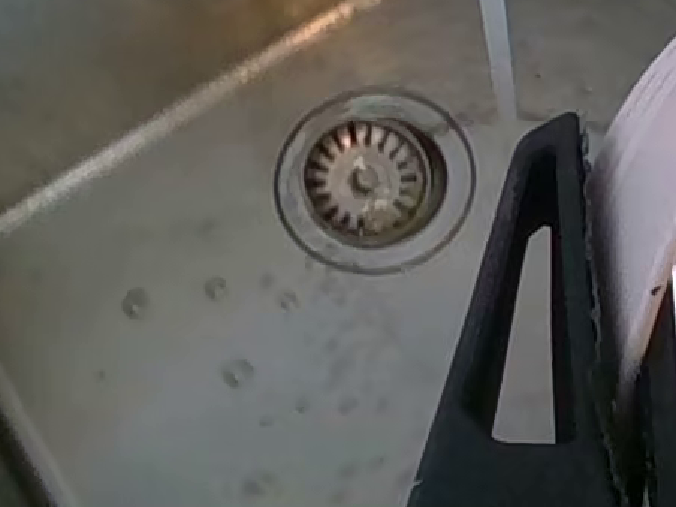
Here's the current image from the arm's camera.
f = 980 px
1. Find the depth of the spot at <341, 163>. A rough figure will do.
58 cm.
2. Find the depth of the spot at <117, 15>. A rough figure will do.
51 cm.
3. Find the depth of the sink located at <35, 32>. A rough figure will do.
49 cm.
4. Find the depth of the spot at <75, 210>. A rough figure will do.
59 cm.
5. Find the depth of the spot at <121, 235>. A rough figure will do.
59 cm.
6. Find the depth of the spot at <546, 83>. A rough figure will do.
58 cm.
